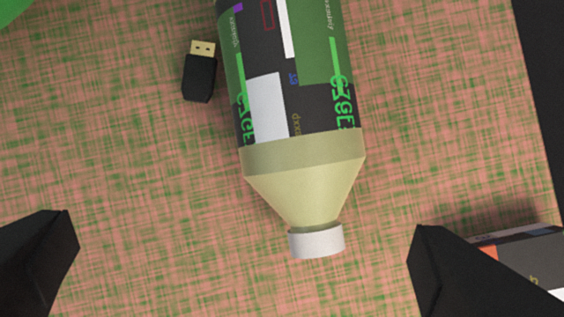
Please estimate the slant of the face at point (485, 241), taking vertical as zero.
About 1°
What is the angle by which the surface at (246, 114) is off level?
About 50°
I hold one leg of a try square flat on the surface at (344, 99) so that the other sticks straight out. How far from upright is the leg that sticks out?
About 44°
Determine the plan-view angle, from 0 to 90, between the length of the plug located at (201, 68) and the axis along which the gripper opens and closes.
About 84°
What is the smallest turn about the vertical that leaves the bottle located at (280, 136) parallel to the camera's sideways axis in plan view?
About 81°
